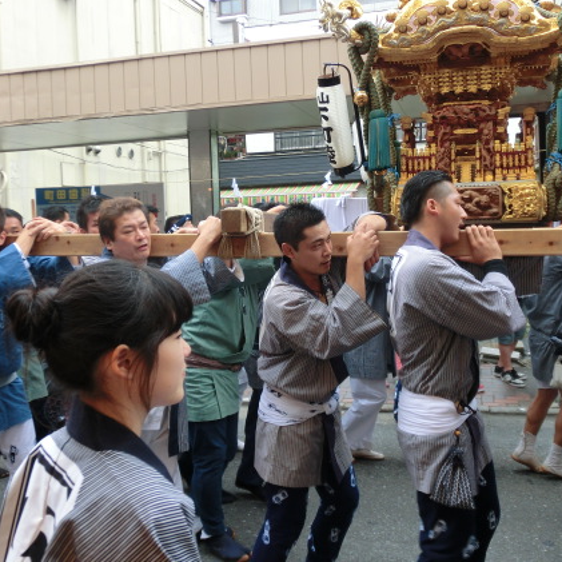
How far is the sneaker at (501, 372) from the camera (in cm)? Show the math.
Edge pixels: (493, 370), (526, 378)
True span parallel to the image plane ≈ 29.9 cm
Span in the image = sqrt((526 - 493)^2 + (378 - 370)^2) = 34 px
Focal length ≈ 690 px
Distance from the camera = focal length * true span / span in the image = 690 * 29.9 / 34 = 606.8 cm
